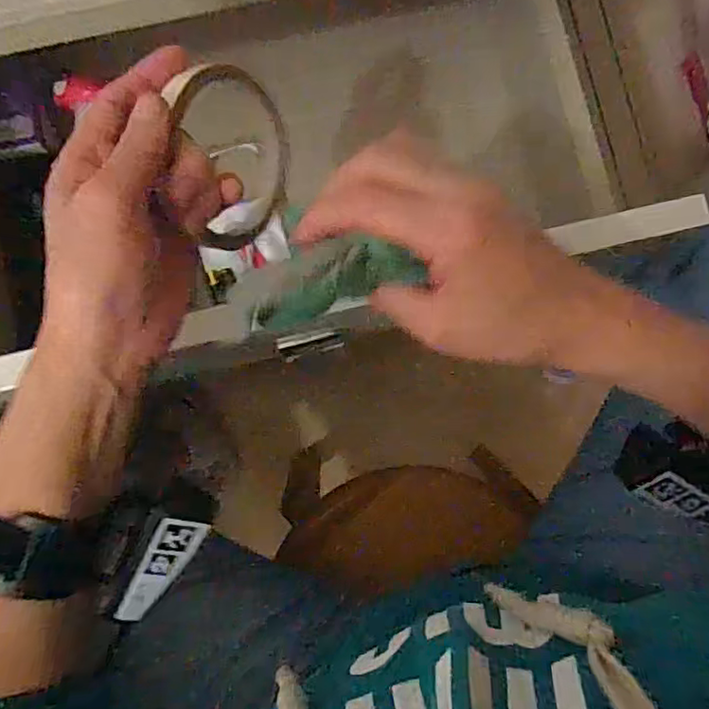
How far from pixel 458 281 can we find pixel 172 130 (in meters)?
0.14

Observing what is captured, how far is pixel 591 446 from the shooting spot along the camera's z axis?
302 mm

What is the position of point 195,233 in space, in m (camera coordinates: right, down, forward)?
(-0.072, -0.056, 0.266)

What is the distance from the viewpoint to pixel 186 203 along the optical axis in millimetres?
260

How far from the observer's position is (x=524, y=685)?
0.20m

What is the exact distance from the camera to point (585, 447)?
11.93 inches

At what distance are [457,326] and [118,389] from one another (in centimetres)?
14.7

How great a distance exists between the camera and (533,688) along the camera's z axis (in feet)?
0.65

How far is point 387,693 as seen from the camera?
0.685ft

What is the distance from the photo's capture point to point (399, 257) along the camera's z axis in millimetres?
231

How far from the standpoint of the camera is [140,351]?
0.26 meters

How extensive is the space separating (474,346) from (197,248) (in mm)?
133

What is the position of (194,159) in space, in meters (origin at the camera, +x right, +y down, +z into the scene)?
(-0.071, -0.088, 0.261)

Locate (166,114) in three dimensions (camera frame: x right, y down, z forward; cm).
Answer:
(-8.0, -10.3, 24.8)

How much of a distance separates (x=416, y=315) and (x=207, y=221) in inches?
4.22

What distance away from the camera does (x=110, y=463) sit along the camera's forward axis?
10.42 inches

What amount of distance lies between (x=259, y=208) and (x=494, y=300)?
12.5 centimetres
